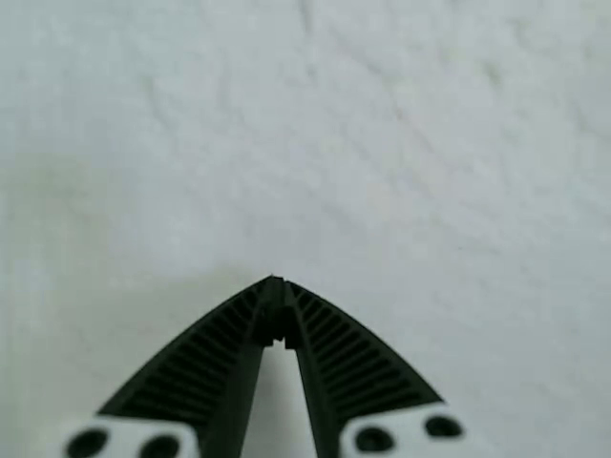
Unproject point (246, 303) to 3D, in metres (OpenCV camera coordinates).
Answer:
(-0.015, 0.020, 0.115)

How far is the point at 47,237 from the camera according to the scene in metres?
0.15

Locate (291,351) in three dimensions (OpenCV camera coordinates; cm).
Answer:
(-0.4, 3.9, 13.6)

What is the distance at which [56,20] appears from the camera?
0.16m

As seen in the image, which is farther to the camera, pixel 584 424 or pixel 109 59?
pixel 109 59

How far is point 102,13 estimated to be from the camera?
0.527 ft

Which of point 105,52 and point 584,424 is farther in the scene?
point 105,52

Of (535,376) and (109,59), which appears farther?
(109,59)

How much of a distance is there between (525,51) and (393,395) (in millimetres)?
123

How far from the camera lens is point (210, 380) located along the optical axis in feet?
0.29

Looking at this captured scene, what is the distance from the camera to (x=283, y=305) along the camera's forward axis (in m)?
0.12

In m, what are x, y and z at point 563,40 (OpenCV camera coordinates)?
(0.086, -0.063, 0.143)

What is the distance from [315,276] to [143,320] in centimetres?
5.9

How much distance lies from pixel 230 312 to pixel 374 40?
0.10 m

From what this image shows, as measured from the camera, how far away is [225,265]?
0.469 ft

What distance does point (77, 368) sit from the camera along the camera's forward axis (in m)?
0.14

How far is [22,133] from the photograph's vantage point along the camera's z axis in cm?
15.7

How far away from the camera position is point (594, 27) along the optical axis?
5.63 inches

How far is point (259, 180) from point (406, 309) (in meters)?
0.06

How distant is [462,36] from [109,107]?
0.412 feet

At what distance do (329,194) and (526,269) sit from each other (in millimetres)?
66
